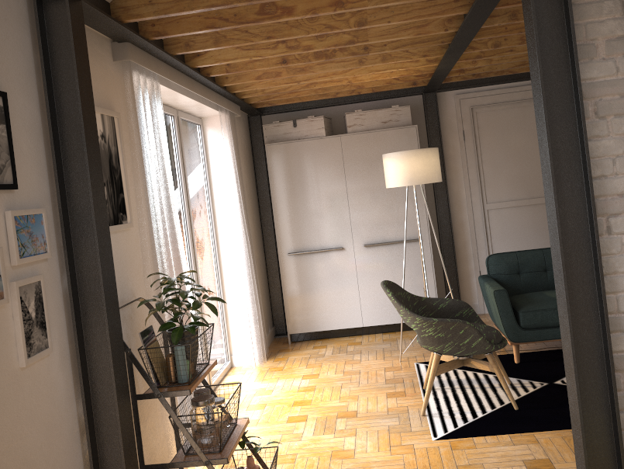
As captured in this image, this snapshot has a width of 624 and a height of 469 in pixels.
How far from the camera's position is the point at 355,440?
4.13 m

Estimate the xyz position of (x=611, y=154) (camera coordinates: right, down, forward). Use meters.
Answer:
(1.09, -0.29, 2.50)

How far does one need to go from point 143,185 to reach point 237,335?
293 cm

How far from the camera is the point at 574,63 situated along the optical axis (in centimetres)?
240

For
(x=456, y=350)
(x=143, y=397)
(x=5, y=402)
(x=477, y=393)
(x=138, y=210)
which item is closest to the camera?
(x=5, y=402)

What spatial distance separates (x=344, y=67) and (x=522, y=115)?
2.74 meters

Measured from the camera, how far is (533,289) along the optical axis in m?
5.75

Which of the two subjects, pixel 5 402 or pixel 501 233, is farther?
pixel 501 233

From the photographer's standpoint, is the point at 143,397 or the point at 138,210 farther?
the point at 138,210

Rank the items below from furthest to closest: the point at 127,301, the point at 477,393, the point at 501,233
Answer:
the point at 501,233 → the point at 477,393 → the point at 127,301

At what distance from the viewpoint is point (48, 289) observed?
2.53 m

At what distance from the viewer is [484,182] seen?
7170mm

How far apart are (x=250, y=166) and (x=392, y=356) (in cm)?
245

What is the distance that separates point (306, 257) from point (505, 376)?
2559 mm

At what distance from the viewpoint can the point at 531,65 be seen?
98.4 inches

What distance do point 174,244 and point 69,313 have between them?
4.14ft

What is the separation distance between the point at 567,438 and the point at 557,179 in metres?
1.91

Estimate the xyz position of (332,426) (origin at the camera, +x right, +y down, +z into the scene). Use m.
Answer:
(0.13, 1.21, 4.41)

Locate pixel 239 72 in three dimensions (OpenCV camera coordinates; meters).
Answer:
(-0.51, -1.14, 4.78)

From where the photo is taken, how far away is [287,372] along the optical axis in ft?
19.2

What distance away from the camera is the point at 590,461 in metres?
2.55

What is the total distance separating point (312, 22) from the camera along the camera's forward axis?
3.86 metres

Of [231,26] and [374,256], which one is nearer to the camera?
[231,26]
